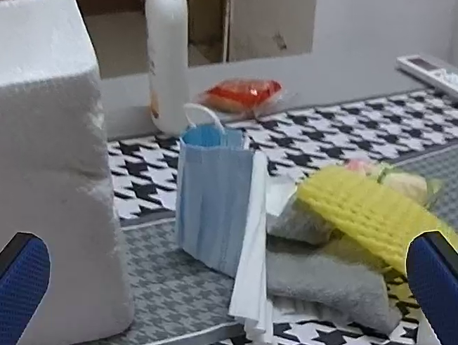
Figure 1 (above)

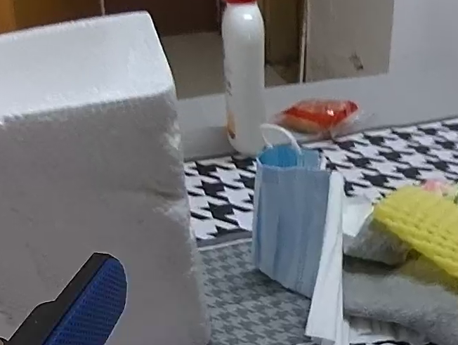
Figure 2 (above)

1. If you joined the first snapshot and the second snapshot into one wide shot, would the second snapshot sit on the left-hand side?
yes
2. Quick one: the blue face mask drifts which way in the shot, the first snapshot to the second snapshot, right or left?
right
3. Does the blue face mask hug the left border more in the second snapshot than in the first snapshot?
no
